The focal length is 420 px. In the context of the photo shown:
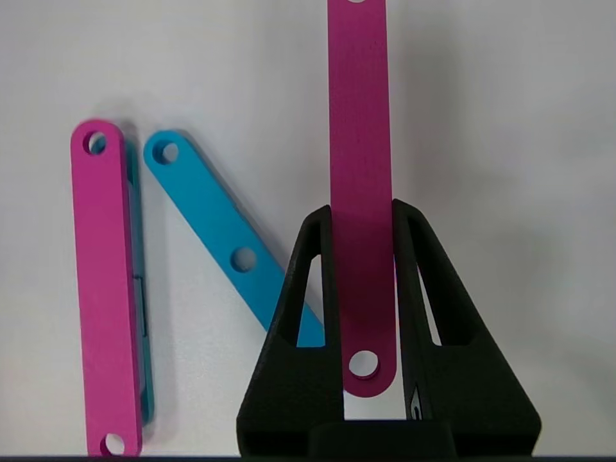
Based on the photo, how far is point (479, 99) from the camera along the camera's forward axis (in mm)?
153

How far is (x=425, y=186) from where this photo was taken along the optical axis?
0.154 metres

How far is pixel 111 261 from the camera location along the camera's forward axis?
157 millimetres

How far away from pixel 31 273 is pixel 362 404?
141 millimetres

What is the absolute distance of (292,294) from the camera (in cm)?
10.2

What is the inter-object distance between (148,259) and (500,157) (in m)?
0.140

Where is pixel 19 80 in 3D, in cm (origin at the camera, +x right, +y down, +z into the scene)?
(-11.8, -6.2, 17.7)

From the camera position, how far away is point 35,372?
6.78 inches

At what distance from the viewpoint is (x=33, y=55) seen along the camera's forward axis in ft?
0.579

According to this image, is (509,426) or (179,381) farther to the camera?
(179,381)

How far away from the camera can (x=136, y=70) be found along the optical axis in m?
0.171

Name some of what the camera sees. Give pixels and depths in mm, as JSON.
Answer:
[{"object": "pink strip", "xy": [360, 129], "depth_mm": 122}, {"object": "blue diagonal", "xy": [223, 238], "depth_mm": 158}]

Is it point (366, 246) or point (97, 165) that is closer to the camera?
point (366, 246)

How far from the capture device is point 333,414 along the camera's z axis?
0.073m

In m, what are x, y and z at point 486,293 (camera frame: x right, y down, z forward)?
(0.066, 0.023, 0.150)

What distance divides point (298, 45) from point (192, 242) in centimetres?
8.7

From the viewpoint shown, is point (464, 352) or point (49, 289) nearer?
point (464, 352)

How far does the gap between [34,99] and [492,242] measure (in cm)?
19.0
